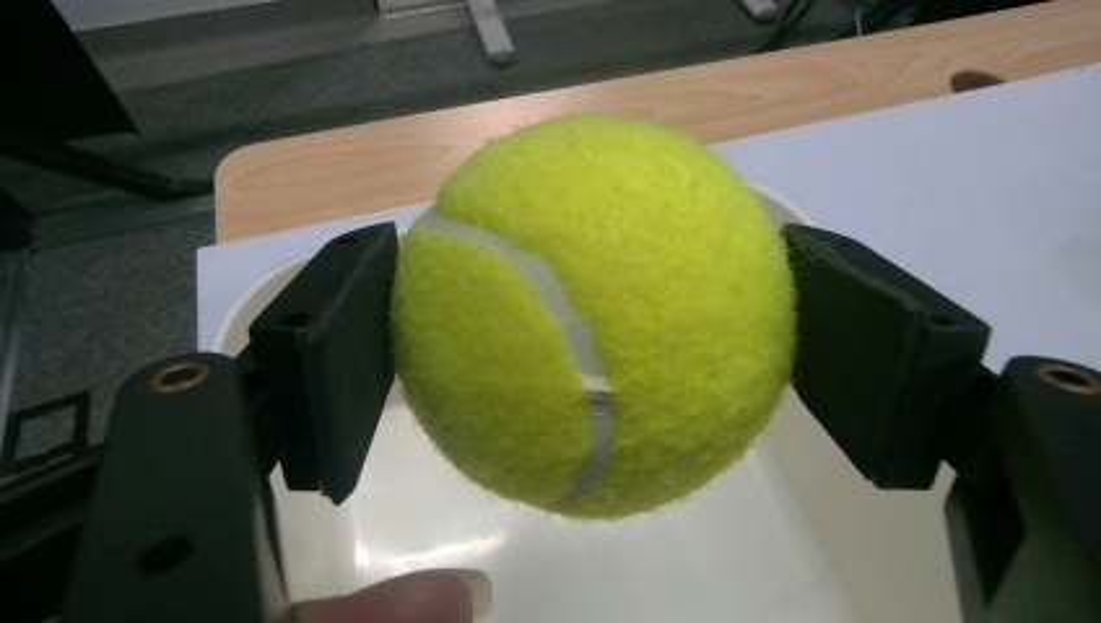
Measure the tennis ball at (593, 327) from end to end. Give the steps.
Physical size: about 5.4 cm
Edge pixels: (593, 115), (593, 517)
Apparent size = 517 - 115 = 402 px
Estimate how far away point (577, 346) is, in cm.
6.2
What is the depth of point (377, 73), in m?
1.418
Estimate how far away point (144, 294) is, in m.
1.067
